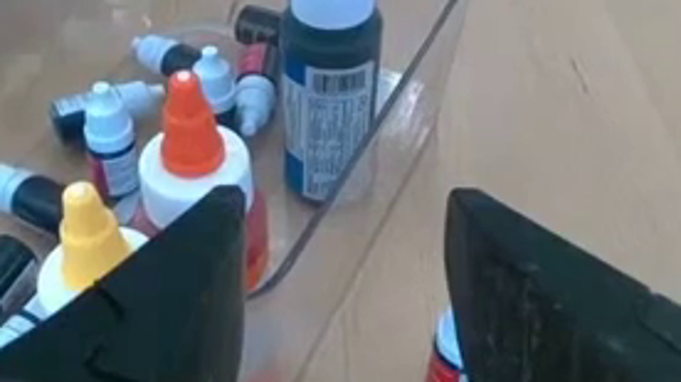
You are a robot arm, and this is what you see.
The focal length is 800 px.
depth excess of the point at <388, 351> over the point at <104, 343>: 205 mm
the point at <645, 272> distance from lens: 294 mm
the point at <230, 301> depth: 86 mm
the point at <230, 301> / the point at <605, 205> distance: 256 mm
distance between the point at <388, 351> and the point at <566, 72>: 172 mm
the point at <566, 72> minus the point at <605, 205> depth: 57 mm
